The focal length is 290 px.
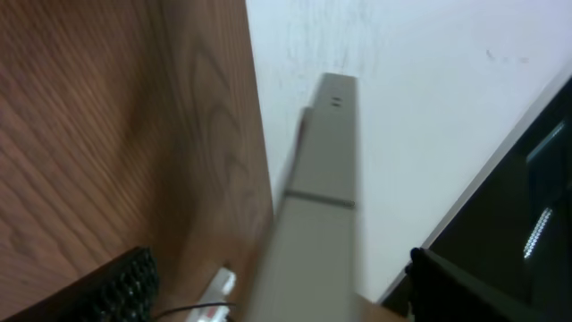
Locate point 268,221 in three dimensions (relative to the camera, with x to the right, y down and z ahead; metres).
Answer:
(-0.056, 0.167, 0.812)

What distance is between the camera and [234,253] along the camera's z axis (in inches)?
26.24

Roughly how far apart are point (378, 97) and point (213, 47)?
22.4cm

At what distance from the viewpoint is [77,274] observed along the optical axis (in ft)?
0.968

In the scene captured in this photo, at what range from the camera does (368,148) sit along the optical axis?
1.544ft

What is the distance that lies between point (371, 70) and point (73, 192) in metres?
0.350

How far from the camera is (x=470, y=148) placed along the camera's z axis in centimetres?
39.0

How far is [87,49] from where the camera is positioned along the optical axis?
0.227m

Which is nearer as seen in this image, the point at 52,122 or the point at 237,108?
the point at 52,122

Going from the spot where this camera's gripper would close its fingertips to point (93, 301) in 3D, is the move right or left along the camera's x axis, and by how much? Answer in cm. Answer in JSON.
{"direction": "left", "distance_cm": 4.3}

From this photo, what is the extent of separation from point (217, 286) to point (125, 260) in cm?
57.3

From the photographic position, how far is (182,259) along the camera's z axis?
47.3cm

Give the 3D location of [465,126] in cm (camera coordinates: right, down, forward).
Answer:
(22.6, -4.5, 37.0)

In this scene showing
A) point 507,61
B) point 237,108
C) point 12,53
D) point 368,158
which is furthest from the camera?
point 368,158

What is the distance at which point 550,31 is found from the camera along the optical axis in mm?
264

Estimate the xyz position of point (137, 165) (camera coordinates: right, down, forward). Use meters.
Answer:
(-0.166, 0.005, 0.316)

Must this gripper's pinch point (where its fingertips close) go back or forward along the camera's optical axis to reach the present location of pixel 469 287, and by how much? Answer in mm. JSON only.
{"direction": "back", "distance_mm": 26}

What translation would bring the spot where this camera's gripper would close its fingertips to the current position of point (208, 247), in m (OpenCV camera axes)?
(-0.148, 0.125, 0.443)

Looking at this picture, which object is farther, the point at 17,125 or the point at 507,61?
the point at 507,61

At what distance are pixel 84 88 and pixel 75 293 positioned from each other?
0.228 metres

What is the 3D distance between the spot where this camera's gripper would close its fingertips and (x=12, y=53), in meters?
0.227

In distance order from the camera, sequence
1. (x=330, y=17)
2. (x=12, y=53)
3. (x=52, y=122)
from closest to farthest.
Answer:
(x=12, y=53), (x=52, y=122), (x=330, y=17)

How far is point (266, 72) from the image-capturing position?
0.450m

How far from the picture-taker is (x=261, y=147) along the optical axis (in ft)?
1.924

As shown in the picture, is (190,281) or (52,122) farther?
(190,281)

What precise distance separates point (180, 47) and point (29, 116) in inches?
5.99

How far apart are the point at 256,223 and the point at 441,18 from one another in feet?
1.909
